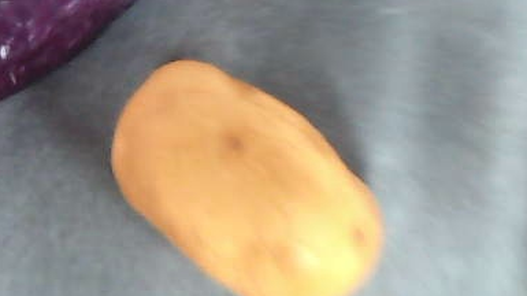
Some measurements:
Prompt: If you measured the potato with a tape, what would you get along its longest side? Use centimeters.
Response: 9.7

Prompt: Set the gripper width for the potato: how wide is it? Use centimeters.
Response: 5.7

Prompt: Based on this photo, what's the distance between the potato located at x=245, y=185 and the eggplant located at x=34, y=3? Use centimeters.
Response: 8.9

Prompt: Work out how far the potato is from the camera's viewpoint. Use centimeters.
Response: 18.3

